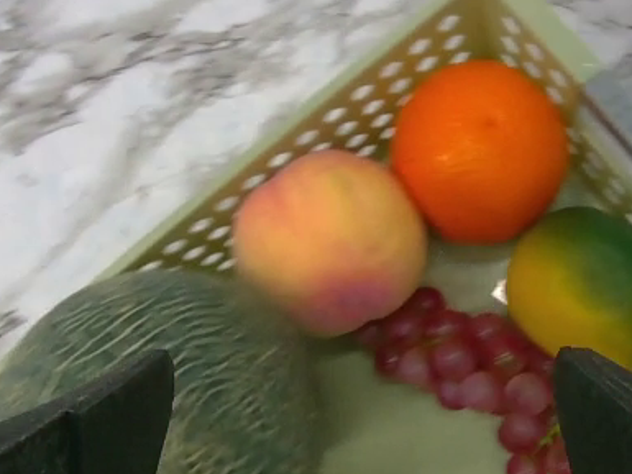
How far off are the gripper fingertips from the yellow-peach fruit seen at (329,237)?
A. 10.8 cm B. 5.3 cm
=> A. 10.8 cm
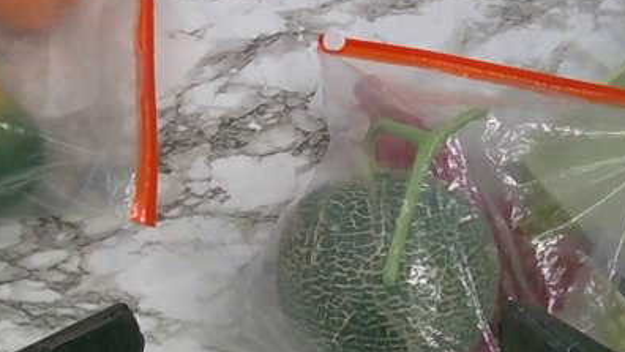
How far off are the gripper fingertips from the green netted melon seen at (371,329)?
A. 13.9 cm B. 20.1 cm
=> A. 13.9 cm
